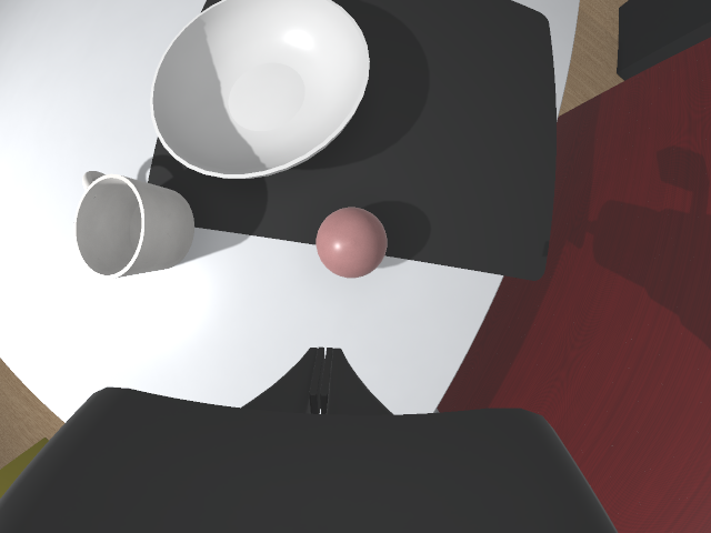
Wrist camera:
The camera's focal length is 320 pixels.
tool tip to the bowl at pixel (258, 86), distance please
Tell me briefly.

About 27.0 centimeters from the bowl.

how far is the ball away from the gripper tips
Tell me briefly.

Around 12.3 centimeters, I'd say.

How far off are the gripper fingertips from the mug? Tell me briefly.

roughly 26.9 centimeters

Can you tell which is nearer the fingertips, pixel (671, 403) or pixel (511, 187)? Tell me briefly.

Closer one's pixel (511, 187).

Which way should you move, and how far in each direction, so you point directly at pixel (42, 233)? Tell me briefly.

That's 38.9 centimeters left and 3.1 centimeters up.

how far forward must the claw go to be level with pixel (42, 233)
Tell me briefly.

16.7 centimeters from the fingertips.

